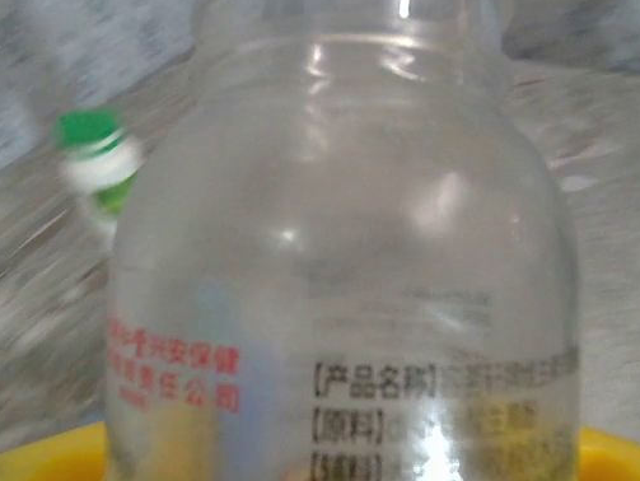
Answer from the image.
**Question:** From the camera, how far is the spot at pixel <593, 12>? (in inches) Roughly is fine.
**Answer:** 23 inches

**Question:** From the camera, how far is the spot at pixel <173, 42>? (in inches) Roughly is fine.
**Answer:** 27 inches

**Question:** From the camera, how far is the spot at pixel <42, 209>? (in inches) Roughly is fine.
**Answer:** 17 inches

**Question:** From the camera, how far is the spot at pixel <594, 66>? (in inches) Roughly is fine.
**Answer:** 24 inches

